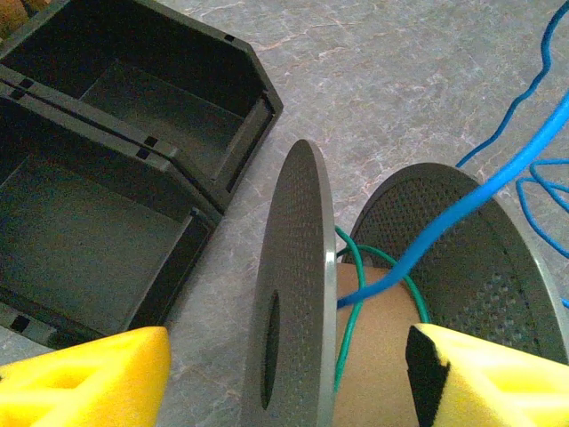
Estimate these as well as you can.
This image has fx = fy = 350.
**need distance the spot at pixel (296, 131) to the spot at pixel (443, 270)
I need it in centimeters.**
23.4 centimeters

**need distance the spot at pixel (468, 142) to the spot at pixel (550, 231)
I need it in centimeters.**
12.3 centimeters

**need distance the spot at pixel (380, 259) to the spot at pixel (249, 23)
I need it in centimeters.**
32.1 centimeters

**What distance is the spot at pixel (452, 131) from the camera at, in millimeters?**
386 millimeters

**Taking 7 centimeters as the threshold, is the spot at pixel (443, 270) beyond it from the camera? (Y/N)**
Y

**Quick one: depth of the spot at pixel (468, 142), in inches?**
15.1 inches

